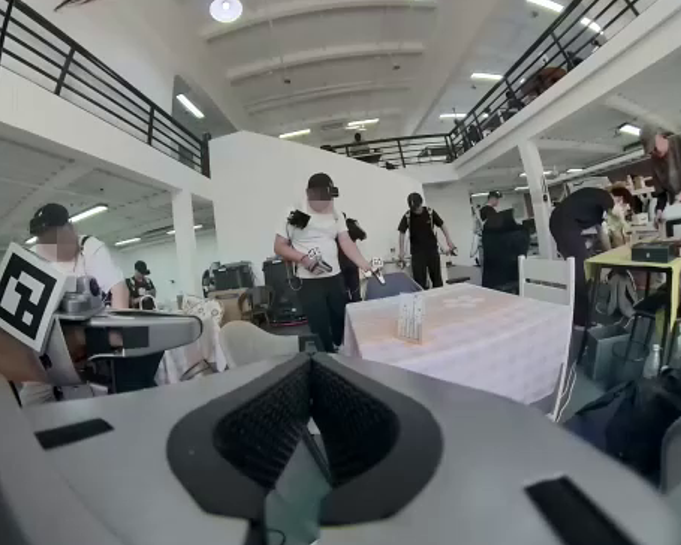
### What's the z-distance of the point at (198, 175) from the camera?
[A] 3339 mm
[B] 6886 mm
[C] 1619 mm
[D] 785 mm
A

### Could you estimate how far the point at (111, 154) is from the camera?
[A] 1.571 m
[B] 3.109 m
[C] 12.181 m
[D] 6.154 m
A

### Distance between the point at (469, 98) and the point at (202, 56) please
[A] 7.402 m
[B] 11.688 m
A

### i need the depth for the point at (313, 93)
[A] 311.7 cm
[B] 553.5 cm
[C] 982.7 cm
B

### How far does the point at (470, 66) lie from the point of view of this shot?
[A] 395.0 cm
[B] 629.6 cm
A

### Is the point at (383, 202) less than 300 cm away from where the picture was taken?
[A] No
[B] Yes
A

